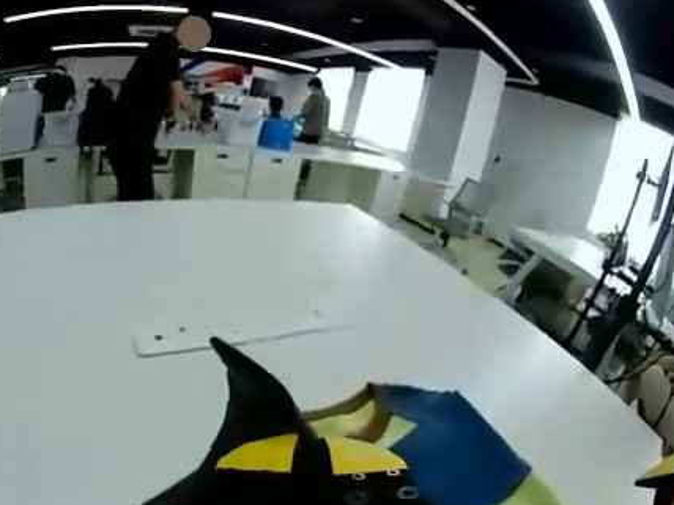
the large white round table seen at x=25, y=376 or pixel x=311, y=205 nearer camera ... The large white round table seen at x=25, y=376
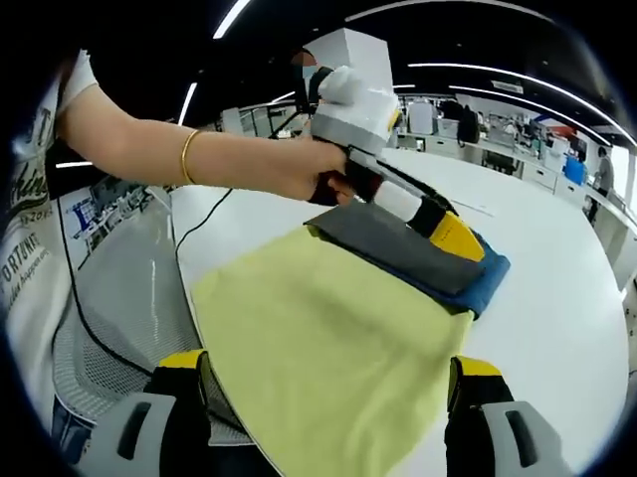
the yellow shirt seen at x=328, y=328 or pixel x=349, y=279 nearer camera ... The yellow shirt seen at x=328, y=328
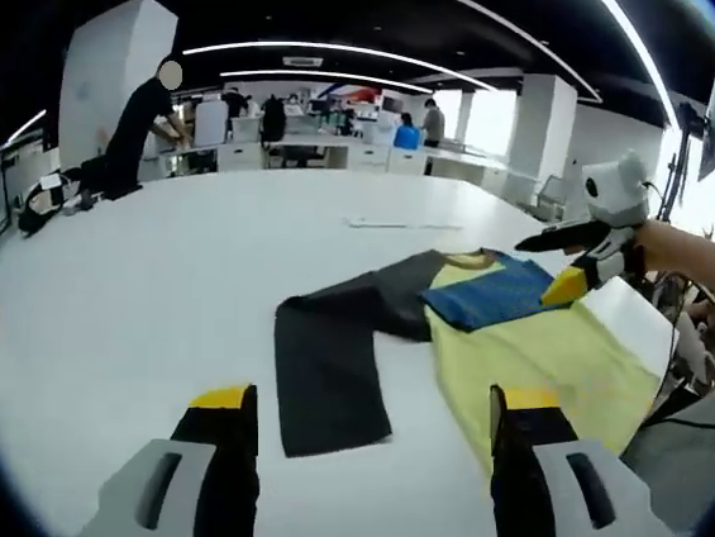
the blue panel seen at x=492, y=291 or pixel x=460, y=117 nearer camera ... The blue panel seen at x=492, y=291
